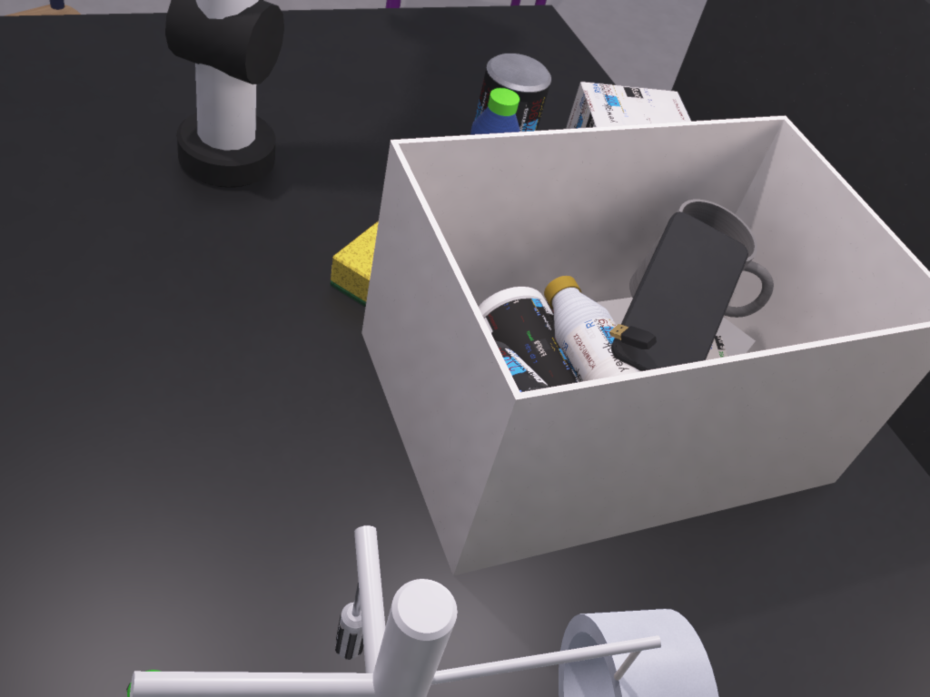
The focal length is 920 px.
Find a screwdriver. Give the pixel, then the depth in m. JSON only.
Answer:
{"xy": [350, 630], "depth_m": 0.551}

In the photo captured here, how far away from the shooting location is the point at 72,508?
0.697 m

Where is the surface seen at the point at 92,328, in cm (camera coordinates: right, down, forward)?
(-32.9, -1.8, 81.6)

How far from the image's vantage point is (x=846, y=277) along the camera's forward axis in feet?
2.622

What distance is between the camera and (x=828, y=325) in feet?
2.714

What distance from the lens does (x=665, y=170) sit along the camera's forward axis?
2.753 feet

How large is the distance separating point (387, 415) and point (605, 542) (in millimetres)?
216

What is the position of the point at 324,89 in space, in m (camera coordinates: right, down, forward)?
(-0.171, -0.316, 1.128)

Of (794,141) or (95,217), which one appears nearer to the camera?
(794,141)

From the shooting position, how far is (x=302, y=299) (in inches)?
34.86

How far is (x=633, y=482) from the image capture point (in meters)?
0.704

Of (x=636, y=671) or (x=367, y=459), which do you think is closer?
(x=636, y=671)

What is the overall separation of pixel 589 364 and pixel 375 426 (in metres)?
0.197

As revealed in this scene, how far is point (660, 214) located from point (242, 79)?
1.384 ft

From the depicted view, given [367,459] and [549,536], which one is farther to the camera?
[367,459]

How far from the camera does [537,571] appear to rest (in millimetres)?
734

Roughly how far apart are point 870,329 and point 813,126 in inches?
25.66

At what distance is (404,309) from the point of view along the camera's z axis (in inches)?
29.05
